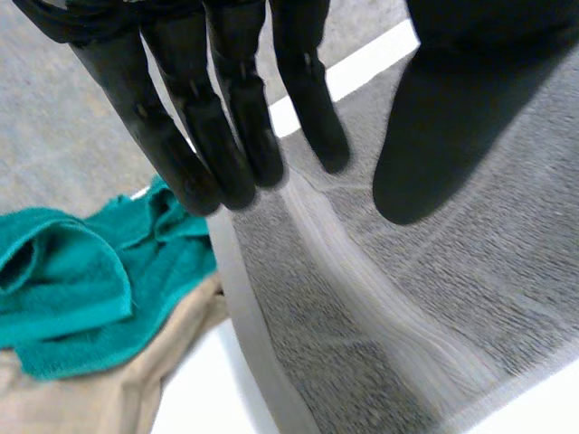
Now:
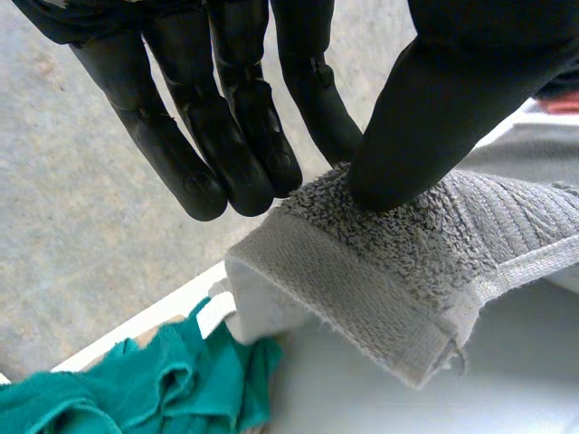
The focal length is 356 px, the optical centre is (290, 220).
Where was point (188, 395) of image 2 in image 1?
[182, 219]
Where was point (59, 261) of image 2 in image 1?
[45, 133]
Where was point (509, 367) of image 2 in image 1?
[528, 170]
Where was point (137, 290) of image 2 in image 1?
[131, 168]
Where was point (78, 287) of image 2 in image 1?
[70, 163]
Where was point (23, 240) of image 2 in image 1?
[2, 108]
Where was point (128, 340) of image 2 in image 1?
[122, 196]
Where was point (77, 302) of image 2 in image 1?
[71, 179]
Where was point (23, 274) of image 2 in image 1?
[9, 146]
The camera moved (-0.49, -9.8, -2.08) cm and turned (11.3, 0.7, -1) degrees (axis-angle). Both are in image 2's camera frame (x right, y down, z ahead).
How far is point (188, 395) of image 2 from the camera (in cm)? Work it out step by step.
Match in image 1: (182, 219)
Lens distortion: small
Without the rotation = (182, 219) rotated by (-11.3, -0.7, 1) degrees = (175, 288)
Disparity in y = 288 - 395 = -107 px
Pixels from centre = 288 - 220 = 68 px
Depth = (focal length × move down - pixels from centre × move ahead) / disparity = (356 × (-9.8) - 68 × (-2.08)) / (-107) = (-3488.8 - (-141.44)) / (-107) = -3347.36 / (-107) = 31.3 cm
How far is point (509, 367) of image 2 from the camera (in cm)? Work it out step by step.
Match in image 1: (528, 170)
Lens distortion: small
Without the rotation = (528, 170) rotated by (-11.3, -0.7, 1) degrees = (520, 245)
Disparity in y = 245 - 367 = -122 px
Pixels from centre = 245 - 220 = 25 px
Depth = (focal length × move down - pixels from centre × move ahead) / disparity = (356 × (-9.8) - 25 × (-2.08)) / (-122) = (-3488.8 - (-52)) / (-122) = -3436.8 / (-122) = 28.2 cm
